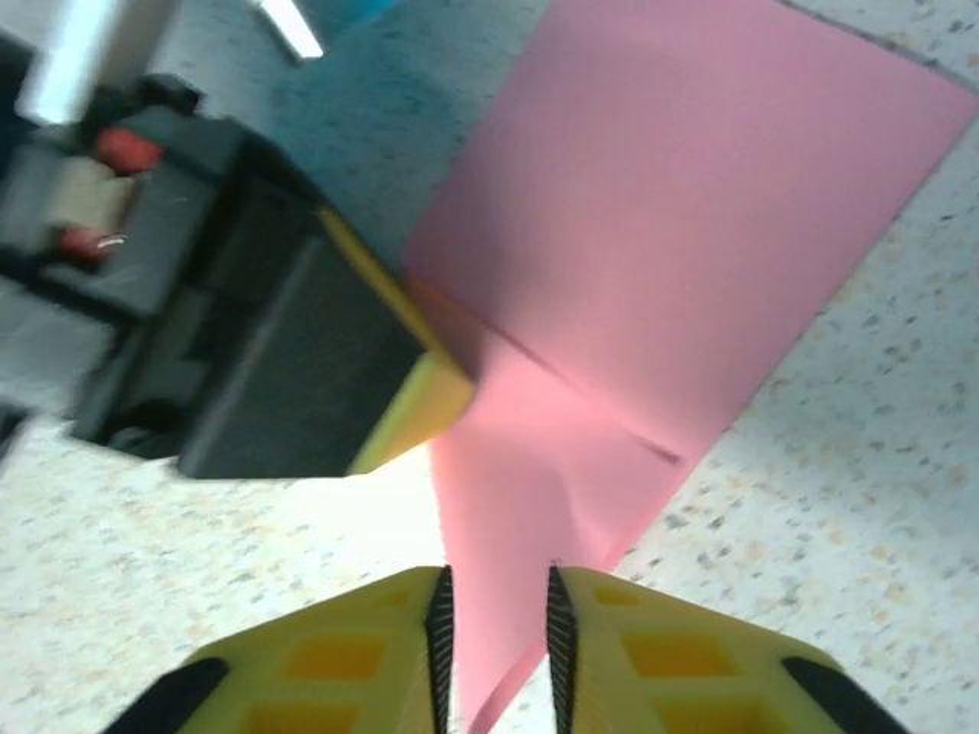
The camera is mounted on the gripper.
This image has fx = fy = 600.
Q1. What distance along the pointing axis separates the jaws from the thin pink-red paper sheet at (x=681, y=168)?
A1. 3.4 inches.

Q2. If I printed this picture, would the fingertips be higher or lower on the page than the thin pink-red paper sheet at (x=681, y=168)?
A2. Lower.

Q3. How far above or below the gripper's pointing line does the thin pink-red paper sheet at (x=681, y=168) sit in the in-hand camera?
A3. Up by 2.1 inches.

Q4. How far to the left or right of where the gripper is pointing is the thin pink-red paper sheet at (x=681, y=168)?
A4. Right by 1.8 inches.

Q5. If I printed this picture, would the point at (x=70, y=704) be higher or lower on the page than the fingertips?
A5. Lower.

